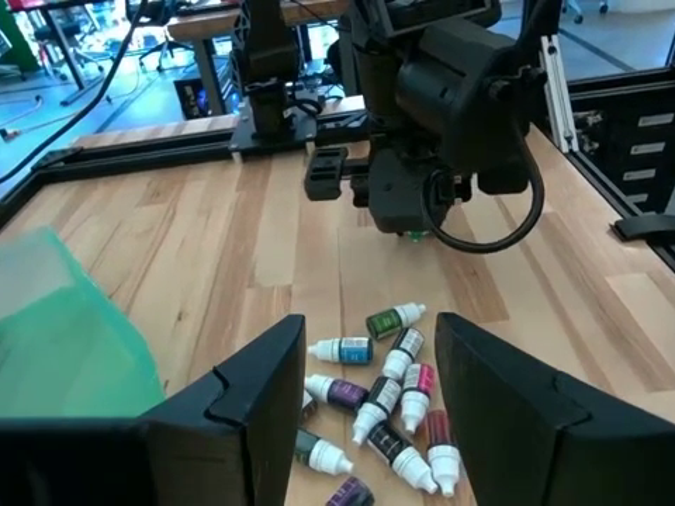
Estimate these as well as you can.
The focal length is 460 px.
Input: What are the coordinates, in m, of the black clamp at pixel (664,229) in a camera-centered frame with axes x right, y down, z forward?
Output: (0.292, -0.024, 0.397)
